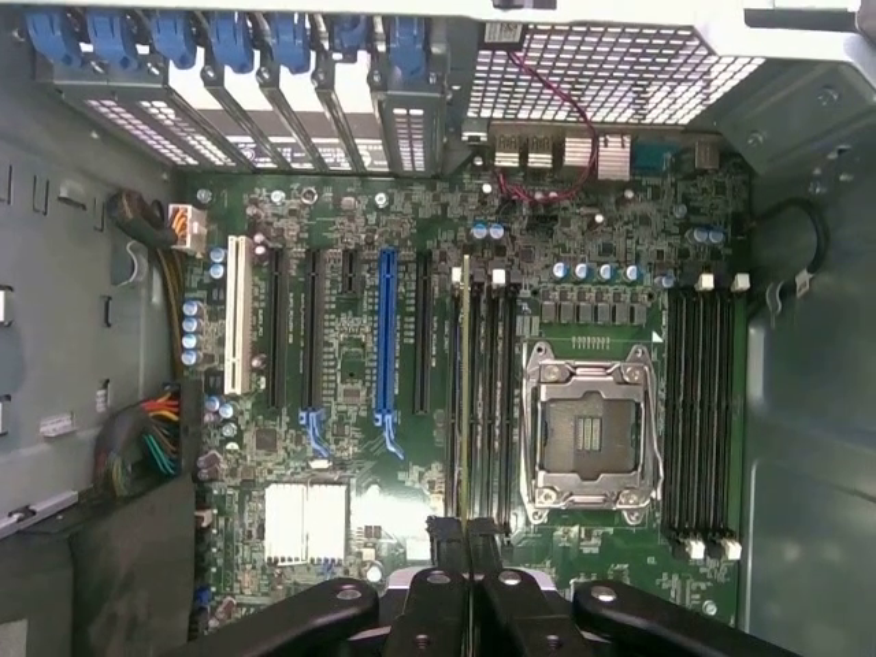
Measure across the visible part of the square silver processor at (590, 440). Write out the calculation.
Real size: about 8.3 cm
Edges: (590, 507), (592, 361)
Size in pixels = sqrt((592 - 590)^2 + (507 - 361)^2) = 146 px
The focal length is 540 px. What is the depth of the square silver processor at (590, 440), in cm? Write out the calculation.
Depth = focal length * real size / size in pixels = 540 * 8.3 / 146 = 30.7 cm
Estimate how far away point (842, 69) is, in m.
0.179
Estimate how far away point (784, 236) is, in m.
0.278
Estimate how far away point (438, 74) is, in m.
0.196
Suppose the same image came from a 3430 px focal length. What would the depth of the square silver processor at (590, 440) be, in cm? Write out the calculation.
Depth = focal length * real size / size in pixels = 3430 * 8.3 / 146 = 195.0 cm
